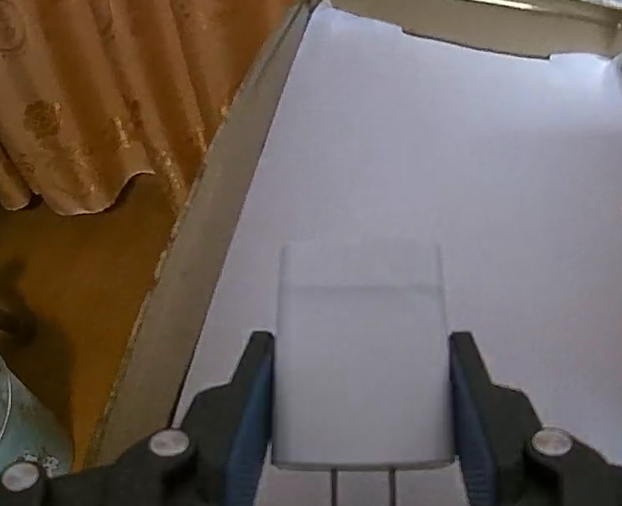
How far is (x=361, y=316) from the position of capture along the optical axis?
0.11m

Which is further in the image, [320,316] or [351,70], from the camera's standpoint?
[351,70]

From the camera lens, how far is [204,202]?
0.17 meters

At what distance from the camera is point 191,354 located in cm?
17.0

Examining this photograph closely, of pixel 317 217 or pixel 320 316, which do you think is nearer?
pixel 320 316

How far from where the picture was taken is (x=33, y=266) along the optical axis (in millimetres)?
995

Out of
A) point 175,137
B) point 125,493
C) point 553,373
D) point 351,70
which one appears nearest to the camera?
point 125,493

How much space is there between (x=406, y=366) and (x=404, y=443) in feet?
0.05

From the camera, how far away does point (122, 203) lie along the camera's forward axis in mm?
1056

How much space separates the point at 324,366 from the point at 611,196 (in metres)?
0.17

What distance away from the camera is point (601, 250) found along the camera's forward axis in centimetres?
18.3

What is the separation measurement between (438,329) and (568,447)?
0.137 ft

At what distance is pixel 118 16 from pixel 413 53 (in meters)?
0.56

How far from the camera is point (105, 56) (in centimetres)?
76.8

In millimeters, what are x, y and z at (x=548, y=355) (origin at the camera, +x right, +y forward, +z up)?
(81, 161, -37)

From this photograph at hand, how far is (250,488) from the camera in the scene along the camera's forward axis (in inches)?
3.38

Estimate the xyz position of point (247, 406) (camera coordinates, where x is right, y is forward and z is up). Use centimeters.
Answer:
(-1.2, 9.2, -2.8)

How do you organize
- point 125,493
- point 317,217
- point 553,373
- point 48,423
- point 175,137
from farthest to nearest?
point 175,137, point 48,423, point 317,217, point 553,373, point 125,493

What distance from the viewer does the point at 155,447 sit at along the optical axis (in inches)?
3.16

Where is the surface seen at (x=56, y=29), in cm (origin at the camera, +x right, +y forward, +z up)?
(-43.5, 71.9, 36.0)

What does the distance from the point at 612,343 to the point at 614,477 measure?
0.11 metres

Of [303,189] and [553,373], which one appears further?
[303,189]

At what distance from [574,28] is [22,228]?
1.16 metres
